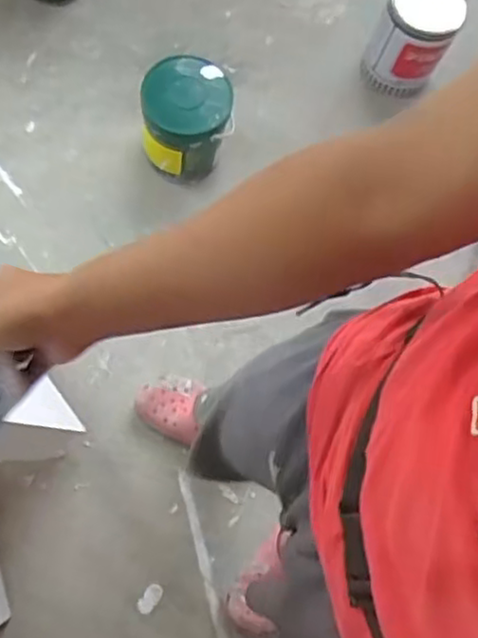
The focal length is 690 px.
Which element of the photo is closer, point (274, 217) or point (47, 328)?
point (274, 217)

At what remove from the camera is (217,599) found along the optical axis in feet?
4.136

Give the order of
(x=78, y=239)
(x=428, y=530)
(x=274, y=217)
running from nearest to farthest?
(x=428, y=530)
(x=274, y=217)
(x=78, y=239)

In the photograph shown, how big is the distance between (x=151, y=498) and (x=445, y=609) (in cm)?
101.4

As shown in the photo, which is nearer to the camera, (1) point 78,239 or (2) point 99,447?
(2) point 99,447

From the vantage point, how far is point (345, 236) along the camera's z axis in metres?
0.393

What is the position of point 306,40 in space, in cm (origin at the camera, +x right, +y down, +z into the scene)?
(17.1, -70.2, 171.3)

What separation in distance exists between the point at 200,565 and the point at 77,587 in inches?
8.69

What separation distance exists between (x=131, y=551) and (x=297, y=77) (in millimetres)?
1130

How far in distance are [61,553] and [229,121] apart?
88.3 cm

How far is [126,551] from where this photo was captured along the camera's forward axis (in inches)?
49.34

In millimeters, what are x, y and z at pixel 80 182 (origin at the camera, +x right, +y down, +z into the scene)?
(-349, -299, 1483)

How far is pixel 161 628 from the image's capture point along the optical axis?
4.047ft

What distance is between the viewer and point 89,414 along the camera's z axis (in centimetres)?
124.9

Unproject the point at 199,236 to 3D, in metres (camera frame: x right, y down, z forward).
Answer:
(-0.024, -0.051, 0.424)

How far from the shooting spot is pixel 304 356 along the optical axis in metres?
0.598

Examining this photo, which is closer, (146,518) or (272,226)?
(272,226)

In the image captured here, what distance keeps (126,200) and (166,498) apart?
25.16 inches

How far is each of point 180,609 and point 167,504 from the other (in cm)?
18.1

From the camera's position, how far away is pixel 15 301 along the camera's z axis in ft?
1.485

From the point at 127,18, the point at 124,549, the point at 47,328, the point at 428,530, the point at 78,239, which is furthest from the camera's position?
the point at 127,18

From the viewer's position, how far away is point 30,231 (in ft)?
4.703

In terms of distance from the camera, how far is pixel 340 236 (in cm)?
39.3
